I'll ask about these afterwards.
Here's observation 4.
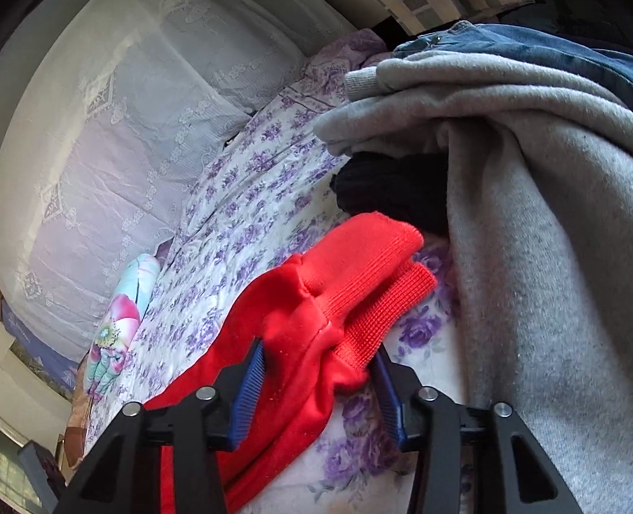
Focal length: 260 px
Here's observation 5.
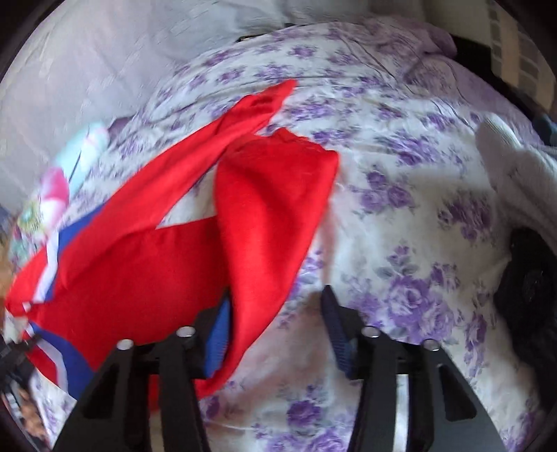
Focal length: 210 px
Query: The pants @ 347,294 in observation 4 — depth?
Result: about 10 centimetres
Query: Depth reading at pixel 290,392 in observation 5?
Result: about 9 centimetres
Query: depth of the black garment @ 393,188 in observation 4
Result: about 14 centimetres
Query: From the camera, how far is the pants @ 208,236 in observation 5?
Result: about 15 centimetres
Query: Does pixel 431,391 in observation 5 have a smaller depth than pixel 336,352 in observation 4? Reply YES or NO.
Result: YES
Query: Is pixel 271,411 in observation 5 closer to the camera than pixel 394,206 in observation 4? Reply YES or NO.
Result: YES
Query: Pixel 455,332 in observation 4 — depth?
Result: about 10 centimetres
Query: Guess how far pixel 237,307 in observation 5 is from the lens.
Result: about 10 centimetres
